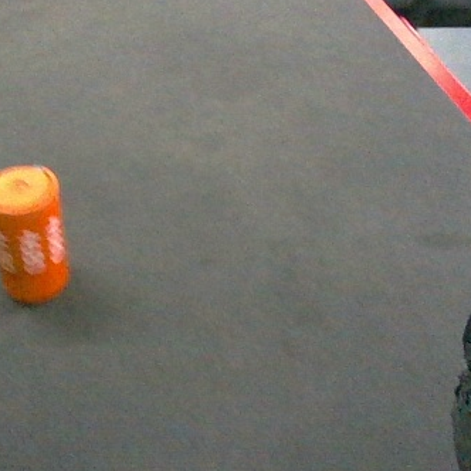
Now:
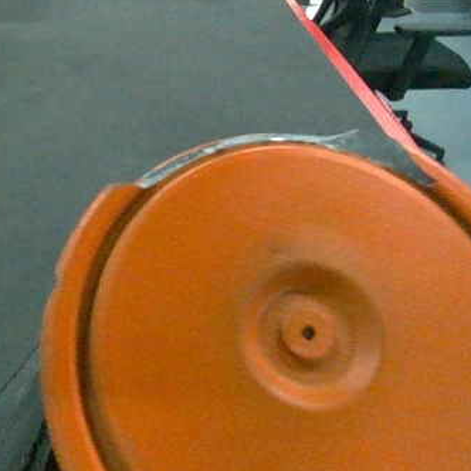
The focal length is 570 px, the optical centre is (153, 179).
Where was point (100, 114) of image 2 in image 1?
[101, 32]
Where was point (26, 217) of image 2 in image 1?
[22, 135]
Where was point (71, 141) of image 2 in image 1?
[71, 58]
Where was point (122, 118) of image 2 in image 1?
[126, 36]
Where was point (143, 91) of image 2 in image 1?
[148, 10]
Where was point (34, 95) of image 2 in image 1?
[30, 12]
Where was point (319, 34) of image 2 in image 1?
out of view
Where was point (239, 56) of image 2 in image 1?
out of view
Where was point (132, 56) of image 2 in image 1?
out of view
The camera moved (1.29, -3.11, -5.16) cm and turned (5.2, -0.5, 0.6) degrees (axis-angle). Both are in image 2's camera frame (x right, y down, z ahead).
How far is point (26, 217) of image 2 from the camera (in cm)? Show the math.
Same point in image 1: (22, 135)
Lens distortion: small
Corrected for the turn = (22, 135) rotated by (-5.2, 0.5, -0.6) degrees = (27, 188)
Disparity in y = 188 - 217 = -29 px
Pixels from centre = 188 - 179 = 9 px
Depth = (focal length · move down - pixels from centre · move ahead) / disparity = (570 · (-3.11) - 9 · (-5.16)) / (-29) = (-1772.7 - (-46.44)) / (-29) = -1726.26 / (-29) = 59.5 cm
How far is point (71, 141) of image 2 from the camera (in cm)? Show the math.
Same point in image 1: (71, 58)
Lens distortion: small
Corrected for the turn = (71, 58) rotated by (-5.2, 0.5, -0.6) degrees = (76, 112)
Disparity in y = 112 - 141 = -29 px
Pixels from centre = 112 - 179 = -67 px
Depth = (focal length · move down - pixels from centre · move ahead) / disparity = (570 · (-3.11) - (-67) · (-5.16)) / (-29) = (-1772.7 - 345.72) / (-29) = -2118.42 / (-29) = 73.0 cm
